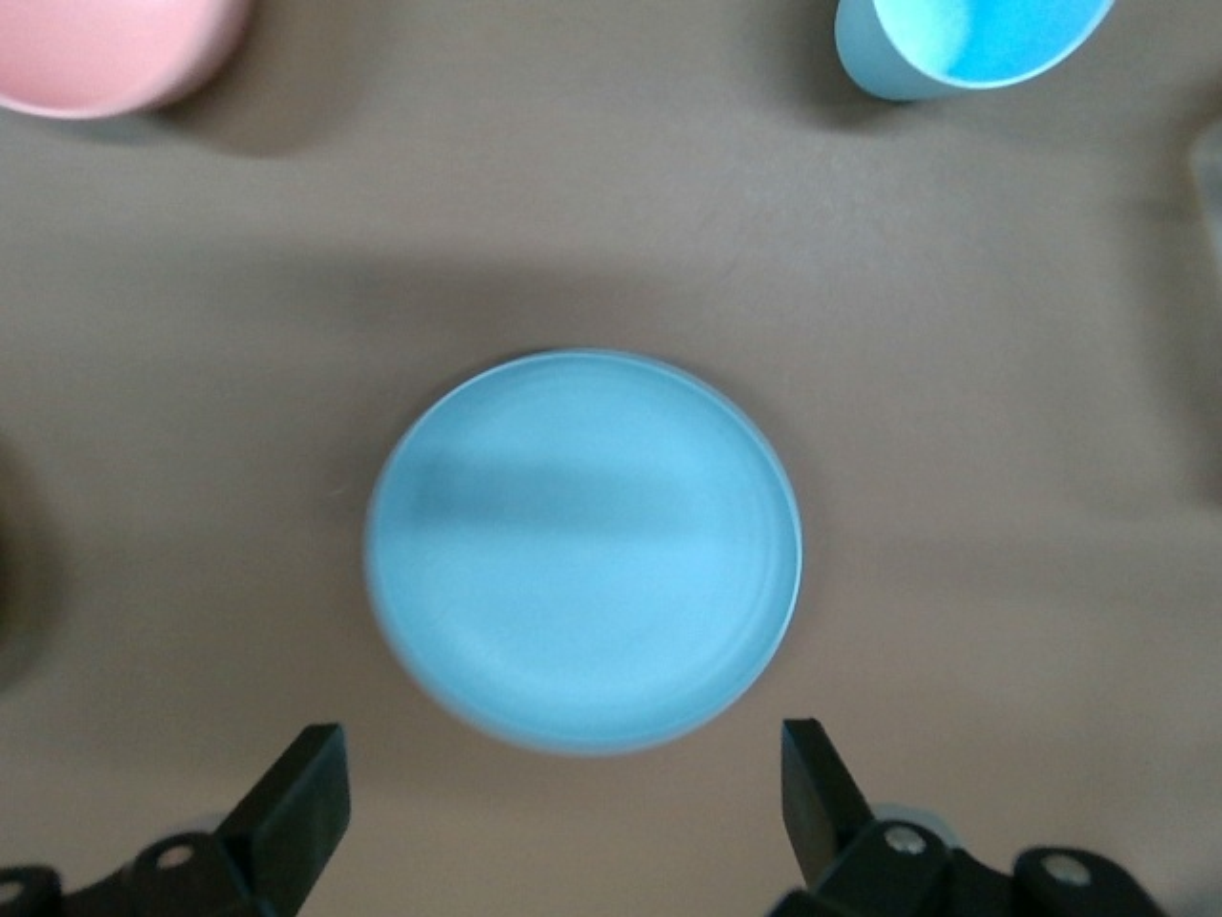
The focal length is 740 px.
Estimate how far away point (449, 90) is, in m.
0.307
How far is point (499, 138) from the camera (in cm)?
31.1
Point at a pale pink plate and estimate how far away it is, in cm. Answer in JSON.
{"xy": [79, 58], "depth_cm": 29.4}
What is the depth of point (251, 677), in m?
0.385
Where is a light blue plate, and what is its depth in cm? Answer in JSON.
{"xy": [583, 539], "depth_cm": 35.7}
